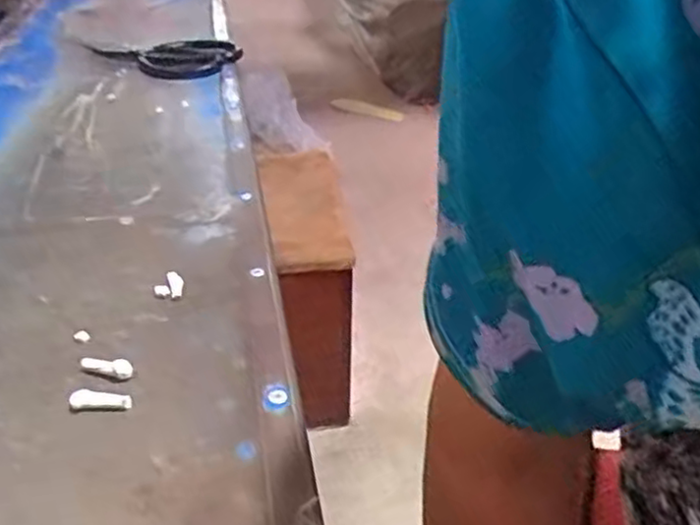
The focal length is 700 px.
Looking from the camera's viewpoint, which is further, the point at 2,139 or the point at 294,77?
the point at 294,77

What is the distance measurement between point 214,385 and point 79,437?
0.058 meters

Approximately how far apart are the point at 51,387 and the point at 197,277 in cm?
9.7

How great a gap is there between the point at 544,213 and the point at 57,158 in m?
0.442

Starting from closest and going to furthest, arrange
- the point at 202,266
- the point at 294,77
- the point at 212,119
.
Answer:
the point at 202,266 < the point at 212,119 < the point at 294,77

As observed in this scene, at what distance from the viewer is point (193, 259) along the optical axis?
40.0 centimetres

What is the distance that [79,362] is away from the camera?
0.327 metres

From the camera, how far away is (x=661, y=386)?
0.197 m

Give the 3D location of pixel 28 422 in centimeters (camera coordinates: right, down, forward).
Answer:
(-13.5, 6.7, 29.6)

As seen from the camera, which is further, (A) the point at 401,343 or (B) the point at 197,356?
(A) the point at 401,343

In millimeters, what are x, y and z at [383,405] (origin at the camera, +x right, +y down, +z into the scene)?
(56, 238, 1169)

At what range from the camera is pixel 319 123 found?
2.514 meters

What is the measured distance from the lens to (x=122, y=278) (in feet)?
1.269

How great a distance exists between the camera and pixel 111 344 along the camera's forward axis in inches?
13.29

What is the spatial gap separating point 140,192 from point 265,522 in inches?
11.69

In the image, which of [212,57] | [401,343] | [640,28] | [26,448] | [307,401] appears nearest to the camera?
[640,28]

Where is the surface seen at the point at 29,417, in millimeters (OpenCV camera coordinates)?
(-136, 66, 298)

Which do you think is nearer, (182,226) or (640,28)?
(640,28)

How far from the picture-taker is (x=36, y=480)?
0.878 feet

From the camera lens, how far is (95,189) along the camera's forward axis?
1.566ft

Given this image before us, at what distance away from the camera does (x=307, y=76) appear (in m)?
2.684

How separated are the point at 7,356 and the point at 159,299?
0.076 m

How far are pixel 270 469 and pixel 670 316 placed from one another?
0.511 feet
